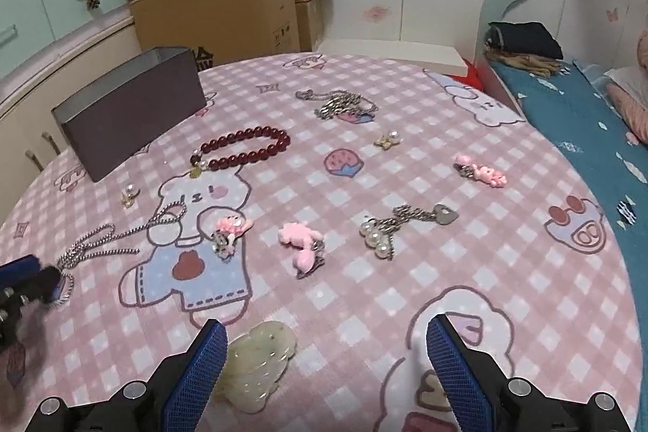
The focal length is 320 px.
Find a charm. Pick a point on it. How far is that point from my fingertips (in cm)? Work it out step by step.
Where the fingertips would meet: pixel (326, 332), depth ≈ 12.9 cm
Charm: pixel (231, 226), depth ≈ 18.2 cm
Forward = object depth - fingertip depth = 18.2 - 12.9 = 5.3 cm
Right of the fingertips ≈ -5.4 cm
Down from the fingertips ≈ -4.6 cm
Total distance = √(forward² + right² + down²) = √(5.3² + (-5.4)² + (-4.6)²) = 8.9 cm
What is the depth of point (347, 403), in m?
0.123
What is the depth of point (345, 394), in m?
0.125
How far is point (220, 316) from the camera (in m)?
0.152
